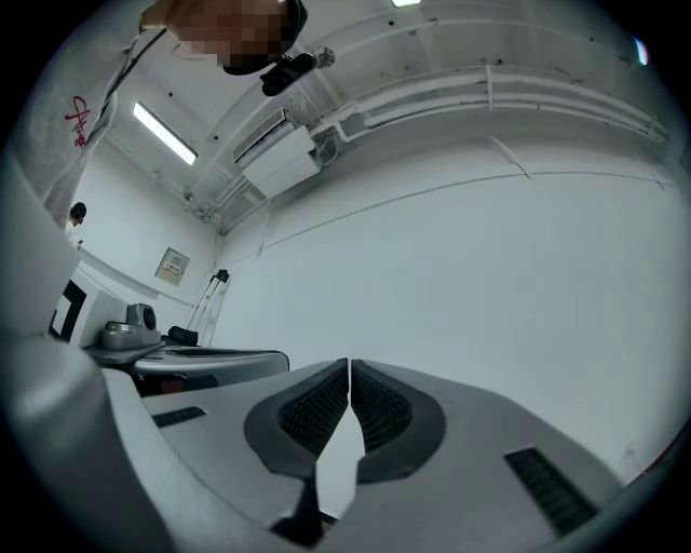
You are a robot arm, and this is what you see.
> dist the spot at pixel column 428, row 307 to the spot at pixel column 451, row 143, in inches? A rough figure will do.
That's roughly 58 in.
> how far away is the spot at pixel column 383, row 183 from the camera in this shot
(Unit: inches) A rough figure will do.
Looks like 47 in.
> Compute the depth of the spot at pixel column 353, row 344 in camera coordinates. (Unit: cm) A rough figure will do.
Looks like 75 cm.
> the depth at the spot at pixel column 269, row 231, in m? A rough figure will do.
It's 1.81 m away.
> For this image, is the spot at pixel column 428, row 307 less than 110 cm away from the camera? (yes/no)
Yes.
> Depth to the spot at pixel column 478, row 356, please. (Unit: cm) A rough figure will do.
48 cm.
